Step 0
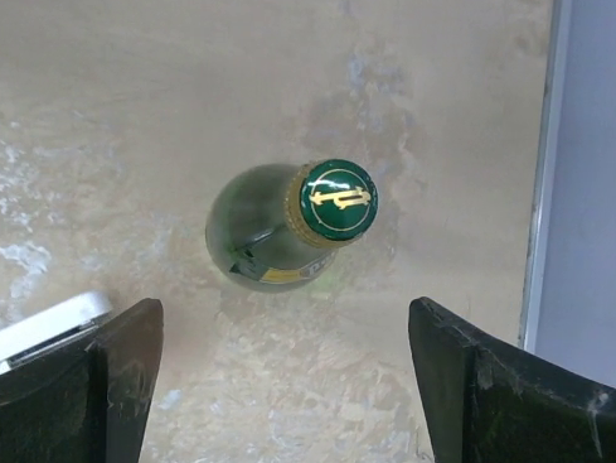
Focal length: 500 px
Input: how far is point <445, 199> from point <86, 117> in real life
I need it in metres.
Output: 0.25m
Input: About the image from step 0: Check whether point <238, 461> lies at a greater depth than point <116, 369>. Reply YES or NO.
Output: YES
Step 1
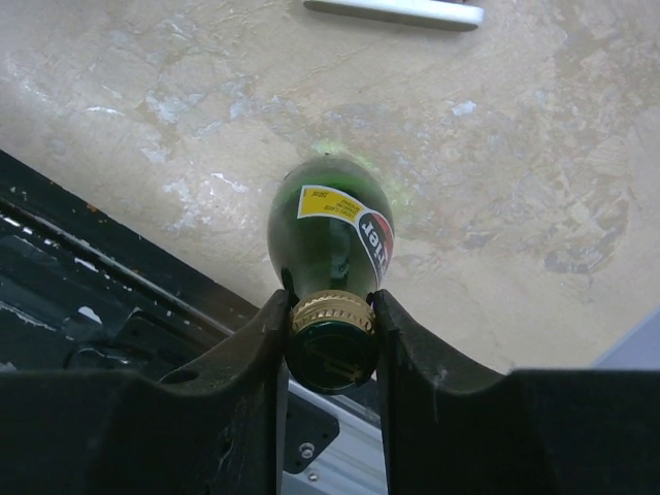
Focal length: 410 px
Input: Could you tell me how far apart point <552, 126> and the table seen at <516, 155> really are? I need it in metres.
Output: 0.03m
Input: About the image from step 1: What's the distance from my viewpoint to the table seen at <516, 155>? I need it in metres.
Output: 0.29m
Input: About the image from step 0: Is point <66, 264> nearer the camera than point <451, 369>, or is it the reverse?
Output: point <451, 369>
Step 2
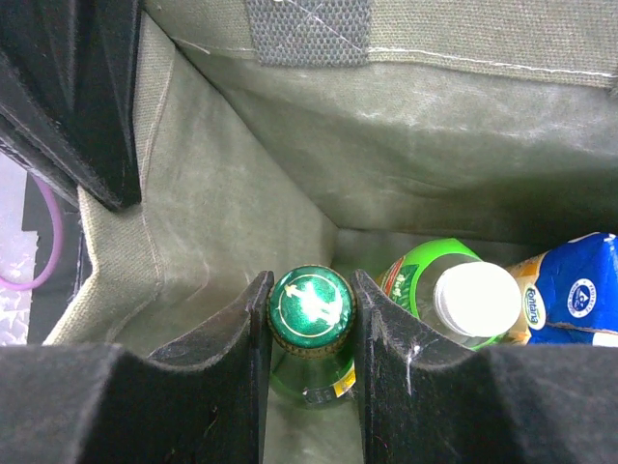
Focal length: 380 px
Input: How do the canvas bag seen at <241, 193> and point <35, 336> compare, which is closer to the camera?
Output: the canvas bag seen at <241, 193>
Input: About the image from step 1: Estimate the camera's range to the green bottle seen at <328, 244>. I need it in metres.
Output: 0.15m
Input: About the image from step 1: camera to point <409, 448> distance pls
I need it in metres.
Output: 0.08m
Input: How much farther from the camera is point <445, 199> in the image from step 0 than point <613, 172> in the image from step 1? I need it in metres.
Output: 0.07m
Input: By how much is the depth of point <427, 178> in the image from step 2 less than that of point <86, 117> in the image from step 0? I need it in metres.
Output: 0.09m
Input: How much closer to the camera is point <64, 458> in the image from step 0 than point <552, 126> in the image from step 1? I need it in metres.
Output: 0.20m
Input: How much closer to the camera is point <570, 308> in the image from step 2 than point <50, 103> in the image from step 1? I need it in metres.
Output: 0.10m
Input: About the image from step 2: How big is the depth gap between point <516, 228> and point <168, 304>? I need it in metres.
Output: 0.15m
